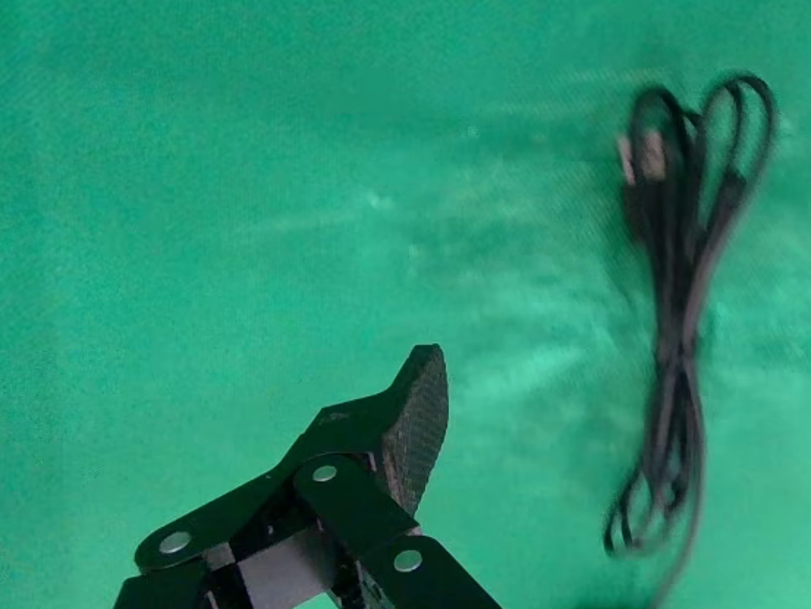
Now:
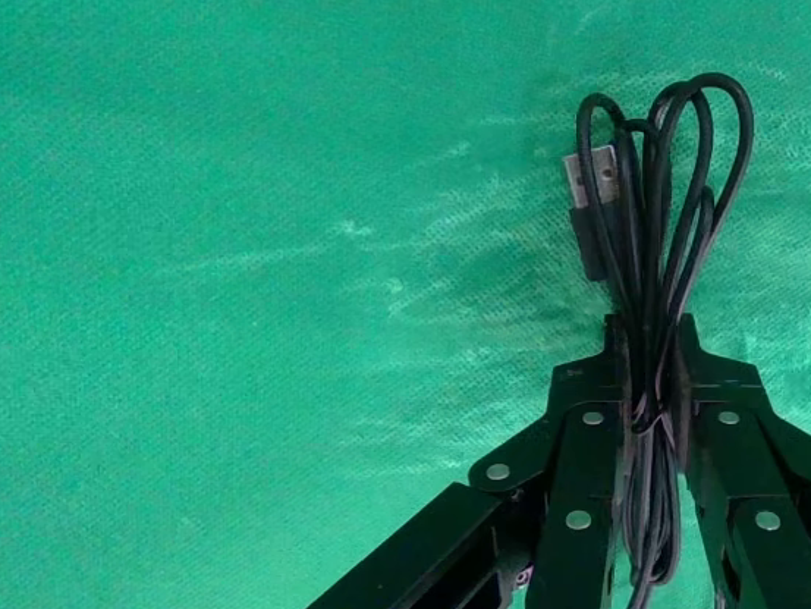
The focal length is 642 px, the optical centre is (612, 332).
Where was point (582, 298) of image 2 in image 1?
[575, 268]
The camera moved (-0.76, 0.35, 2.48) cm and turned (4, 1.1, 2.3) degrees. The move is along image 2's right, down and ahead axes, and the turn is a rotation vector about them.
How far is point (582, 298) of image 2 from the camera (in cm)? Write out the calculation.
In image 1: (575, 268)
Lens distortion: small
Corrected for the turn = (575, 268) rotated by (-4, -1.1, -2.3) degrees = (561, 315)
Shift in x = 561 − 582 = -21 px
Pixels from centre = 561 − 612 = -51 px
Depth = (focal length × move right − pixels from centre × move ahead) / shift = (642 × (-0.76) − (-51) × 2.48) / (-21) = (-487.92 − (-126.48)) / (-21) = -361.44 / (-21) = 17.2 cm
